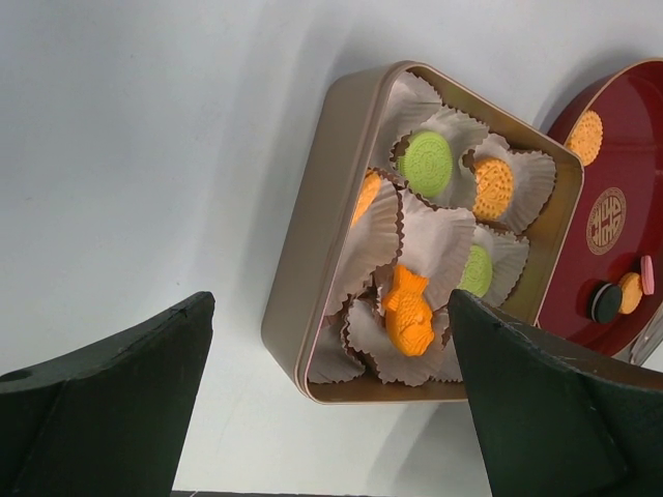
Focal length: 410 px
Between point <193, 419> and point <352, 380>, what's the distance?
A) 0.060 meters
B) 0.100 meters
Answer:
B
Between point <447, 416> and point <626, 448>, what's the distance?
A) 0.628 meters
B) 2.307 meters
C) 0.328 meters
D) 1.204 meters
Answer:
C
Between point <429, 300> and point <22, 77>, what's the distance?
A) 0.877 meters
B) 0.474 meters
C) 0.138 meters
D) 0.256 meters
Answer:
D
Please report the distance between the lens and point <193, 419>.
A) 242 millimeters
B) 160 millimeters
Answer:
A
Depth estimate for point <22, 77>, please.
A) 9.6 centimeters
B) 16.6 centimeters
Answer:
B
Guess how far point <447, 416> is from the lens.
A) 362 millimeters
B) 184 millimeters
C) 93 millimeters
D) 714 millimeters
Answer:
A
